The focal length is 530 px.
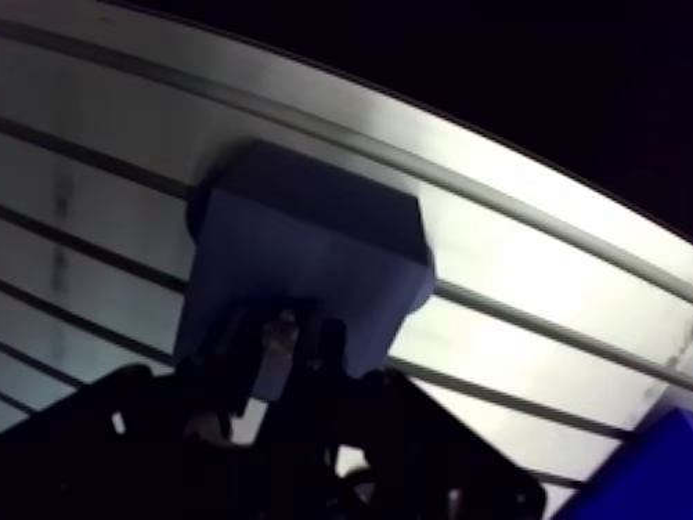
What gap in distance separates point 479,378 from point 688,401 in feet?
0.474

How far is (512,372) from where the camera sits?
0.269m

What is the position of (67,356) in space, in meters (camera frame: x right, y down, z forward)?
(-0.173, 0.058, 0.290)

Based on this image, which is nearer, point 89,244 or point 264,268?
point 264,268

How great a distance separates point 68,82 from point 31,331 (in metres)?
0.157

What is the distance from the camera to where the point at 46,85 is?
22.0 centimetres

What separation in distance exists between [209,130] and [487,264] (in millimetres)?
142

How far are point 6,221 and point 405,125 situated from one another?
22.3 centimetres

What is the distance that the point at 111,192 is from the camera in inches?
9.57

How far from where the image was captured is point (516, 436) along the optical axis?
290mm

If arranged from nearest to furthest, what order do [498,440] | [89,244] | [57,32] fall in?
[57,32], [89,244], [498,440]

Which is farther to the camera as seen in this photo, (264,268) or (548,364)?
(548,364)

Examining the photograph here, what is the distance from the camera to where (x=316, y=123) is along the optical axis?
227 millimetres

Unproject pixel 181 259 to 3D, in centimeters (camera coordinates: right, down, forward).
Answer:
(-8.2, -0.1, 25.5)

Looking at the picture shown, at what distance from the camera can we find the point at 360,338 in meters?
0.183

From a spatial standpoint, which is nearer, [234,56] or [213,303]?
[213,303]

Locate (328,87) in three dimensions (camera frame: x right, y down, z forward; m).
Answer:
(-0.008, -0.072, 0.215)

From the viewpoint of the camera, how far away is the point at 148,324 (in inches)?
10.78

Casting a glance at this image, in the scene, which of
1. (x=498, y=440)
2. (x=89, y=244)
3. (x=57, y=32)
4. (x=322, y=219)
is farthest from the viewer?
(x=498, y=440)

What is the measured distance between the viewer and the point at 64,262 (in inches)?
10.31

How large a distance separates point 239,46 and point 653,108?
810 millimetres

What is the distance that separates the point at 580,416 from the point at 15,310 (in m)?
0.352

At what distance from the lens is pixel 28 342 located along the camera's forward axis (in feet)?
0.948
